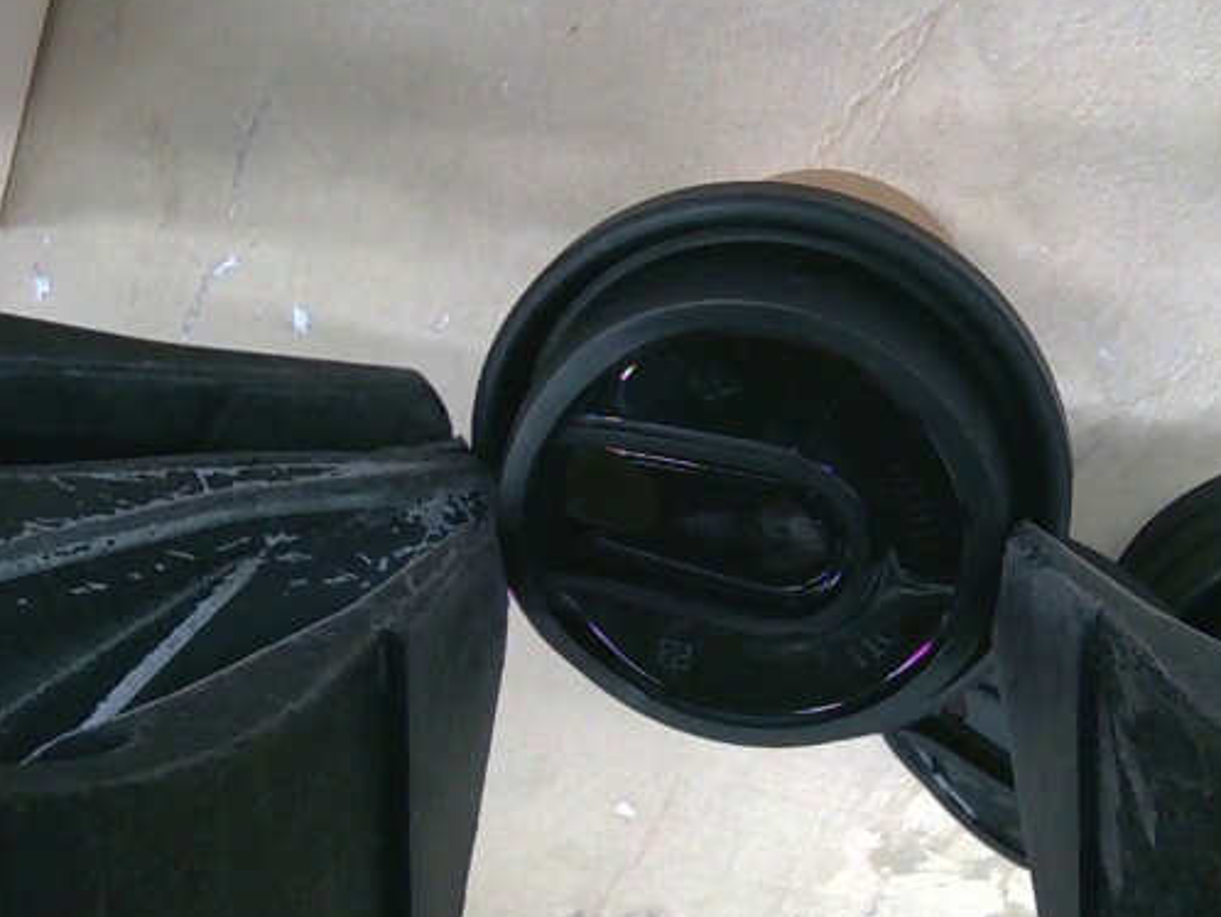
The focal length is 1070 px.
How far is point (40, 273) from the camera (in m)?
0.27
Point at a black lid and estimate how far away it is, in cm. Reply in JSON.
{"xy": [775, 437], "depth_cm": 14.1}
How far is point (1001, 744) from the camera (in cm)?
23.7
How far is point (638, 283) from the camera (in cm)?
14.2
